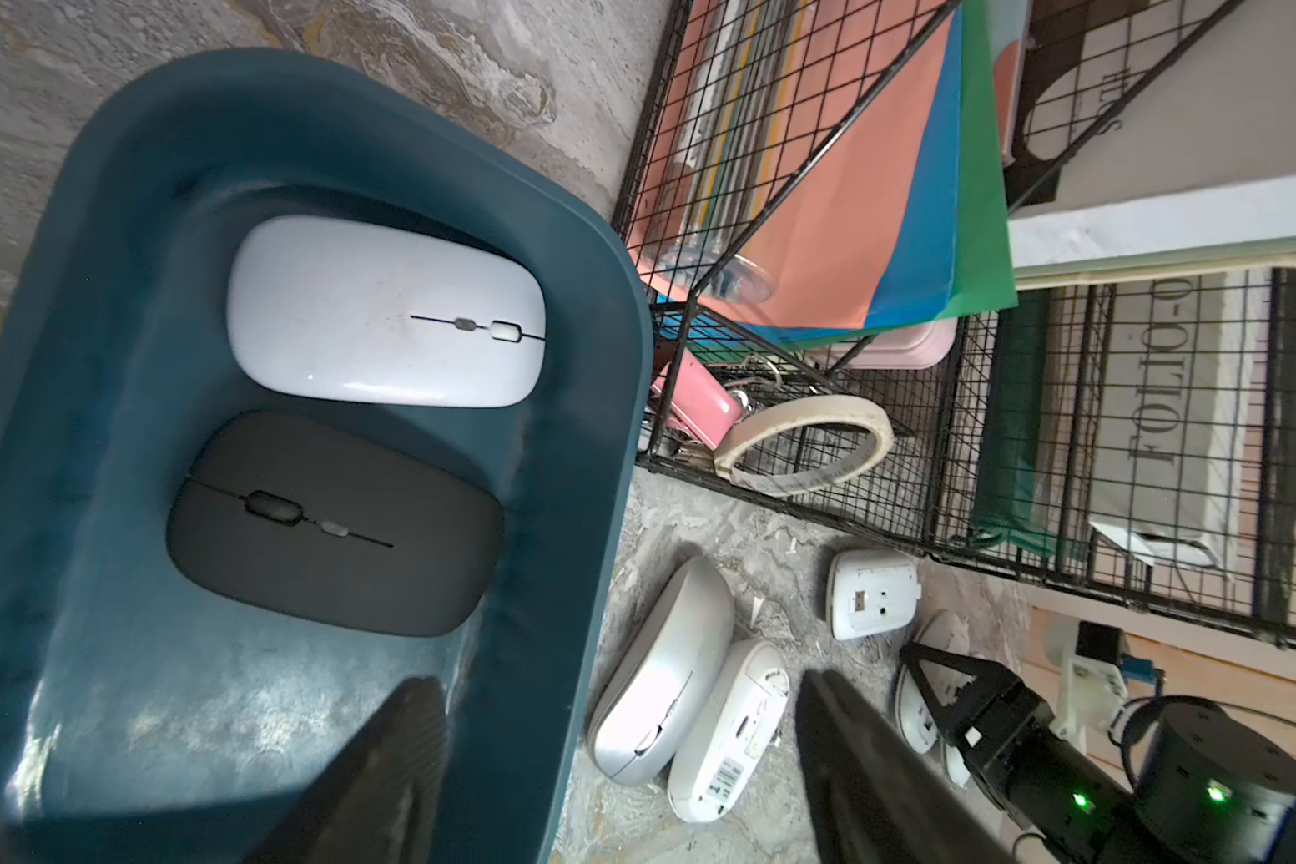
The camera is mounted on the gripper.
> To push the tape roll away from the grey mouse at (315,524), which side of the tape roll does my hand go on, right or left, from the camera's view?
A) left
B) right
A
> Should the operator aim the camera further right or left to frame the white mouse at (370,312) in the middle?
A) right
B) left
B
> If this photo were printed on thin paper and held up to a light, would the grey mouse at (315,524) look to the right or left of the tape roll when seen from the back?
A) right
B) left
A
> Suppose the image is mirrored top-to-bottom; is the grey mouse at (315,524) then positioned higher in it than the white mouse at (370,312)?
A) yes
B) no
A
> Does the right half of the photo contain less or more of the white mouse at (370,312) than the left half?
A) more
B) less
B
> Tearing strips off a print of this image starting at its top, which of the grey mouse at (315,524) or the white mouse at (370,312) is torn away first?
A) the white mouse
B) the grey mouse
A
